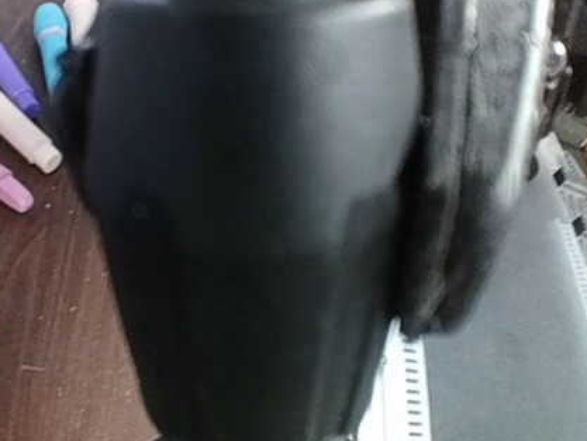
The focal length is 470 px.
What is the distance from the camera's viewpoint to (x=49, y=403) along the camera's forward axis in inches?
12.71

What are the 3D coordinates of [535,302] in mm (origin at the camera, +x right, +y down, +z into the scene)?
(336, 114, 595)

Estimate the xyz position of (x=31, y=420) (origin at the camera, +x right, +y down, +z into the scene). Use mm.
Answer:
(-200, 159, 309)

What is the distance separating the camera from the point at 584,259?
0.703 metres

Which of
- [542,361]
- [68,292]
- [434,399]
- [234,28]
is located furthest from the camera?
[542,361]

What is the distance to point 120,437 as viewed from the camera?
33.1 centimetres

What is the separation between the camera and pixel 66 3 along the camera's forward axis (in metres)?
0.548

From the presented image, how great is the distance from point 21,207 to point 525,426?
58.5 cm

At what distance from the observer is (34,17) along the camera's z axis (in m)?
0.518

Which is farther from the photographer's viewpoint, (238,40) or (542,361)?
(542,361)

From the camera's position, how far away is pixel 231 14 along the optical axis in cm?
2.9

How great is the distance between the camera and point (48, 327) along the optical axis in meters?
0.356

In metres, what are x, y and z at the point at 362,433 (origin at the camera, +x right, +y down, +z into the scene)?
(0.067, 0.197, 0.409)

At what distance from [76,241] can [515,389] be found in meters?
0.507

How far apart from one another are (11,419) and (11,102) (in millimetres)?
333

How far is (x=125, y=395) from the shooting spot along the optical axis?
353mm

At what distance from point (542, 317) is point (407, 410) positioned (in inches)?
10.87

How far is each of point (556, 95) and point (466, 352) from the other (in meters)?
0.473

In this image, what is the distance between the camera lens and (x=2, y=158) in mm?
423

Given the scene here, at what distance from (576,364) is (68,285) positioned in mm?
632

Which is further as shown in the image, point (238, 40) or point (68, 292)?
point (68, 292)

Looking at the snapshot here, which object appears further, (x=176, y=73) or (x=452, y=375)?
(x=452, y=375)

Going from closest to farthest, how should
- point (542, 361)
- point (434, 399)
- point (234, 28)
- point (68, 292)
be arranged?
point (234, 28)
point (68, 292)
point (434, 399)
point (542, 361)
